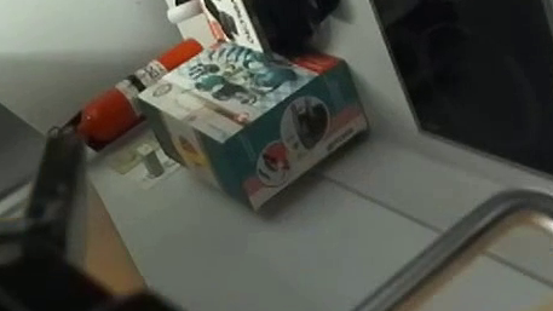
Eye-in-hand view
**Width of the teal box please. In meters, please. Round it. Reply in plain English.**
Close to 0.3 metres.

